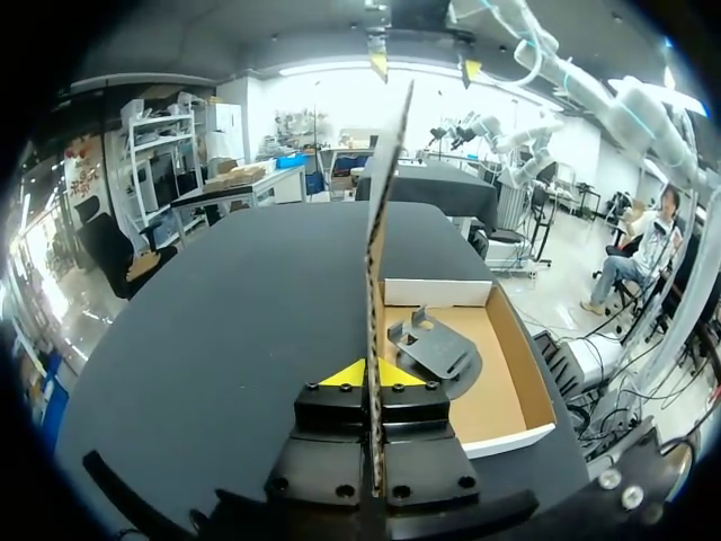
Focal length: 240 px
[request] which one is more distant the box at [512, 426] or the phone stand at [437, 348]
[reply] the phone stand
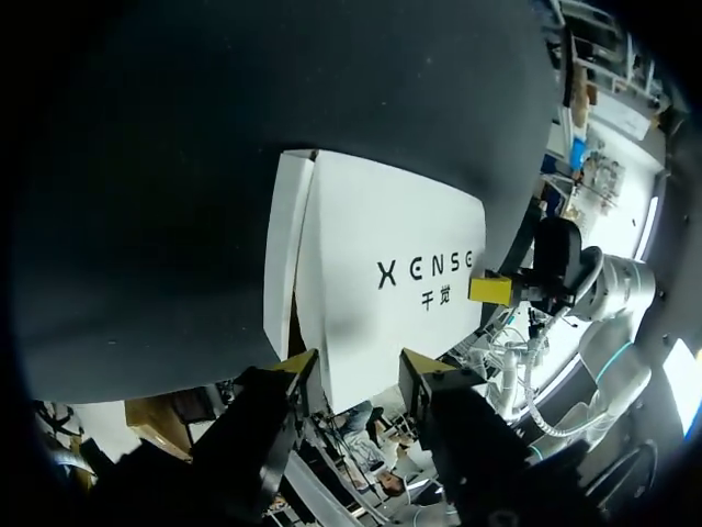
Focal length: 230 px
[request] which one is more distant the lid at [385, 253] or pixel [446, 290]
[reply] pixel [446, 290]
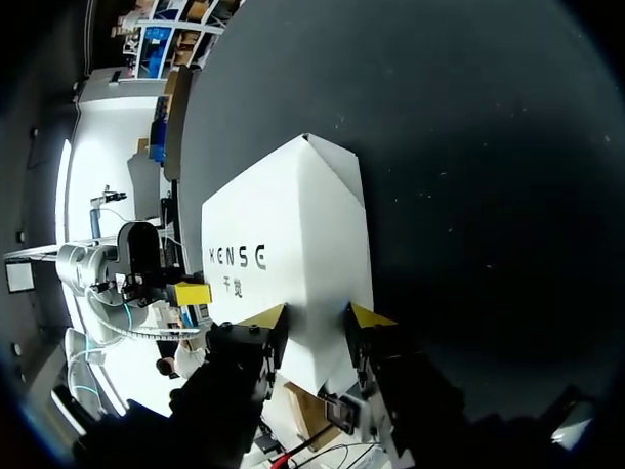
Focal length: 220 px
[request] which one is more distant pixel [301, 413] or pixel [432, 230]
[reply] pixel [301, 413]
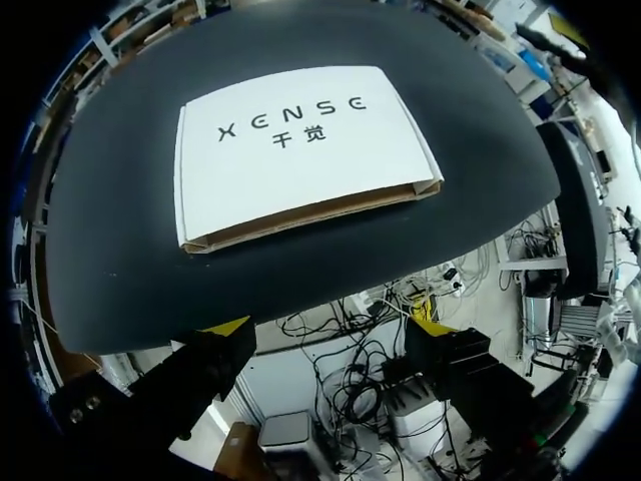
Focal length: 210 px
[request] which one is more distant pixel [490, 148] or the box at [300, 150]
[reply] pixel [490, 148]
